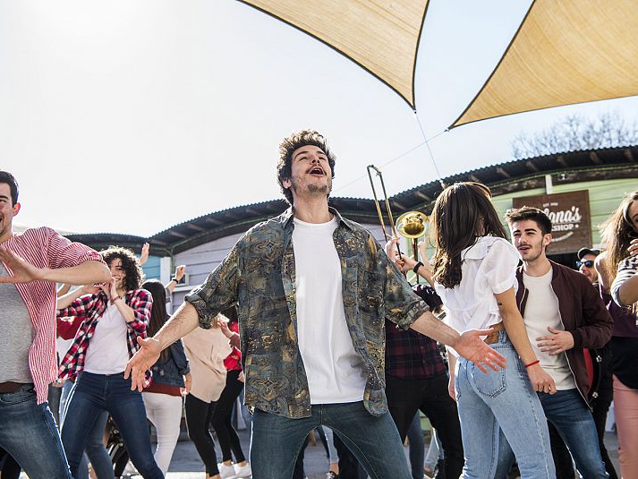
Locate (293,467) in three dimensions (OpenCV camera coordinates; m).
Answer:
(-0.12, 1.05, 2.90)

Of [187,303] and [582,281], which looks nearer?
[187,303]

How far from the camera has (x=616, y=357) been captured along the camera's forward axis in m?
5.04

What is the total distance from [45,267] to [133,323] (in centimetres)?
164

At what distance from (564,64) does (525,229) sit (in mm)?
4905

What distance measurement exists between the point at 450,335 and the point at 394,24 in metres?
5.97

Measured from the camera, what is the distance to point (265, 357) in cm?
290

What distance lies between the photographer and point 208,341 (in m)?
7.30

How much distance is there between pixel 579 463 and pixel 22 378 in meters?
3.21

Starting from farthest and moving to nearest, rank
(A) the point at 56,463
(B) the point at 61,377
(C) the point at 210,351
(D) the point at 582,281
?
(C) the point at 210,351 → (B) the point at 61,377 → (D) the point at 582,281 → (A) the point at 56,463

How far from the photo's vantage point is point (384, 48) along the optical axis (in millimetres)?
8459

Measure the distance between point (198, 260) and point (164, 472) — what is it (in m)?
8.08

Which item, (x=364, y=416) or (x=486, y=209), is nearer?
(x=364, y=416)

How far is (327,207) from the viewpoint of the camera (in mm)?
3293

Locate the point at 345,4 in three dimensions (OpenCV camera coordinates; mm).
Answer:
(330, -2894, 7749)

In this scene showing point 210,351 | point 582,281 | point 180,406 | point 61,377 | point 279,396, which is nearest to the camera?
point 279,396

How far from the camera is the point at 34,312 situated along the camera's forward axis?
11.7 ft

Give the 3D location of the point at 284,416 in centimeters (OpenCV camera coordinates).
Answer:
(-15, 79, 282)

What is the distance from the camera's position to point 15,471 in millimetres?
5193

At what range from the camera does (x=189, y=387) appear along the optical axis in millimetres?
6546

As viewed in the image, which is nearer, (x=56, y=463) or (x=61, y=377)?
(x=56, y=463)

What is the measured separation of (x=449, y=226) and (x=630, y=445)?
7.69ft

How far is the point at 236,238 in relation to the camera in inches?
527
